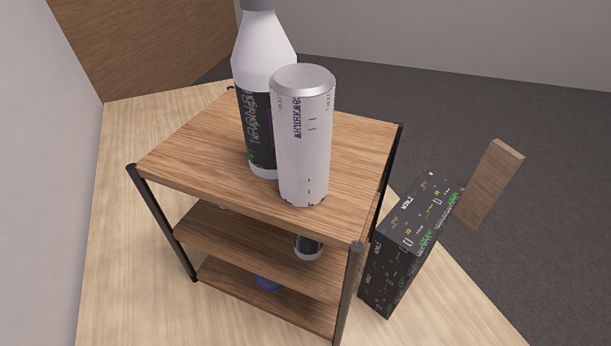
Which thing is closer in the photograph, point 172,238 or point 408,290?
point 172,238

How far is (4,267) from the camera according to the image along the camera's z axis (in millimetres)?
395

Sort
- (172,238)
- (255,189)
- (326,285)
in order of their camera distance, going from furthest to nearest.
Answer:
(172,238)
(326,285)
(255,189)

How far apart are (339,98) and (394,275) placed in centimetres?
262.9

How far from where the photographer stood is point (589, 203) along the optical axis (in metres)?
1.897

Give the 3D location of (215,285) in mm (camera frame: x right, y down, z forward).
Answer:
(-164, 205, 530)

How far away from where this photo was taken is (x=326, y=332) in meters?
0.471

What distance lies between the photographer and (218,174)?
34.1cm

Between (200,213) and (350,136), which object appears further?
(200,213)

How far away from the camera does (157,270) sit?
1.859 ft

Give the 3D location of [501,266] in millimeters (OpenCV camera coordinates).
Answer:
(1065, 506, 1583)

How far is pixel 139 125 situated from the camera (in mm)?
920

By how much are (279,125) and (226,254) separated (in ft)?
0.843

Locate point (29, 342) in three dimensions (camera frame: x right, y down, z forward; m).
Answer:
(-0.377, 0.230, 0.398)

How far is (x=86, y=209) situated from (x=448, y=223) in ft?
5.868

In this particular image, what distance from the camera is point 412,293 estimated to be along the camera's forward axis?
533mm

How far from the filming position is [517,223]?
1789mm

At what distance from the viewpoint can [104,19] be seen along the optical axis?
2.076 m

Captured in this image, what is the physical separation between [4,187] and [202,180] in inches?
13.84

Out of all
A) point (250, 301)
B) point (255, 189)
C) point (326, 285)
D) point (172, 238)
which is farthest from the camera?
point (250, 301)

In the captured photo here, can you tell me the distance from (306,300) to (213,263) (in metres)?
0.192

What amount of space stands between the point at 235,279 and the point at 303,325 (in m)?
0.148
